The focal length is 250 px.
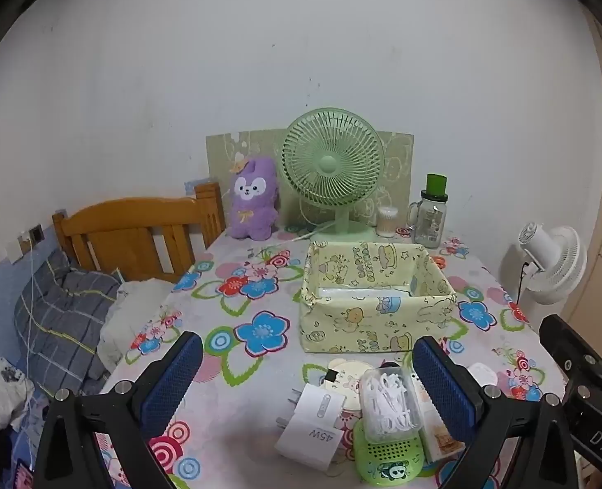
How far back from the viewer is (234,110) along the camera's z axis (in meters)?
0.629

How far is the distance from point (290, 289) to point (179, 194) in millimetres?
533

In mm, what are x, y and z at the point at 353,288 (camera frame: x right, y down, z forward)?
(93, 76, 434)

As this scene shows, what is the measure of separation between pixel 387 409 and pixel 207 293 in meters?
0.374

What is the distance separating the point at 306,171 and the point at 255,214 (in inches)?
8.21

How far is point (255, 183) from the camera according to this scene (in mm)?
643

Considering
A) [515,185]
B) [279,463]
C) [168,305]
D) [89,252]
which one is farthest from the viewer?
[89,252]

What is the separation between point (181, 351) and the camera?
86 mm

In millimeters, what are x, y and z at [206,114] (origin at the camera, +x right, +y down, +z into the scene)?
(-277, -385, 636)

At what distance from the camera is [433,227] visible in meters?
0.570

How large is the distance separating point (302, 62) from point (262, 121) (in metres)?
0.203

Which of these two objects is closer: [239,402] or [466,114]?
[239,402]

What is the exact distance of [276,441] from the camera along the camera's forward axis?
207mm

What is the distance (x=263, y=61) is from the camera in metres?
0.561

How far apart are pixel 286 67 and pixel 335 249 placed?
525 mm

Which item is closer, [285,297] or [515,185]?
[285,297]

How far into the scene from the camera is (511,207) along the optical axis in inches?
25.61

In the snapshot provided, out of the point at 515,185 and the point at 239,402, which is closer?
the point at 239,402

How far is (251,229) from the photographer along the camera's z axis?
657mm

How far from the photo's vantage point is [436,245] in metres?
0.589

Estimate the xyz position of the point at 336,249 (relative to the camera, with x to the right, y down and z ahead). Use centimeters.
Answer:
(5.9, 0.8, 41.1)

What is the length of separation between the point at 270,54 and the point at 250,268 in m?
0.579

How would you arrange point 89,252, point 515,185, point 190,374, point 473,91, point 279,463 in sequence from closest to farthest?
1. point 190,374
2. point 279,463
3. point 473,91
4. point 515,185
5. point 89,252
